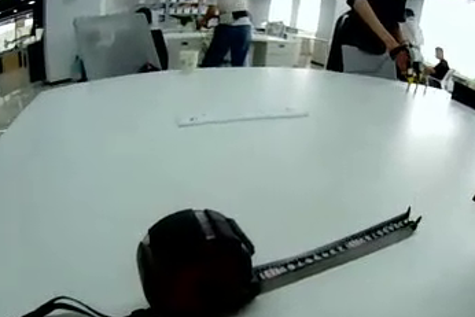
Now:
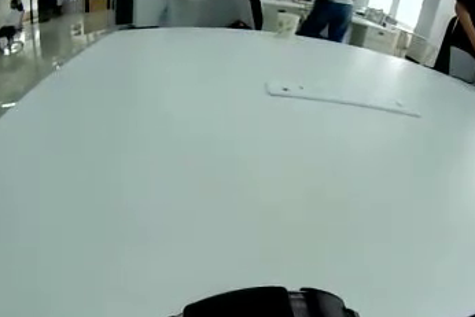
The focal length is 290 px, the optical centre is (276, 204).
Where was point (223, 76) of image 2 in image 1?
[142, 118]
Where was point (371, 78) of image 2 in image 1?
[269, 93]
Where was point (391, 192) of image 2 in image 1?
[279, 175]
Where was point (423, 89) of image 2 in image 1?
[320, 91]
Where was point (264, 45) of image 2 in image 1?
[171, 83]
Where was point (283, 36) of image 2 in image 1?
[187, 72]
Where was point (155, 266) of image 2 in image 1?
[125, 249]
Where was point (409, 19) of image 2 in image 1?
[310, 25]
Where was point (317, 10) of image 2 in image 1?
[218, 36]
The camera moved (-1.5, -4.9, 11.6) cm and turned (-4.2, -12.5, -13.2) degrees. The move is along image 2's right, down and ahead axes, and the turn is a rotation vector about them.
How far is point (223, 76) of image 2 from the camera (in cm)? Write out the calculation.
Same point in image 1: (142, 118)
Lens distortion: too large to triangulate
Estimated depth ≈ 48.6 cm
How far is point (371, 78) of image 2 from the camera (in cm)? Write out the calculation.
Same point in image 1: (269, 93)
Lens distortion: too large to triangulate
Estimated depth ≈ 64.7 cm
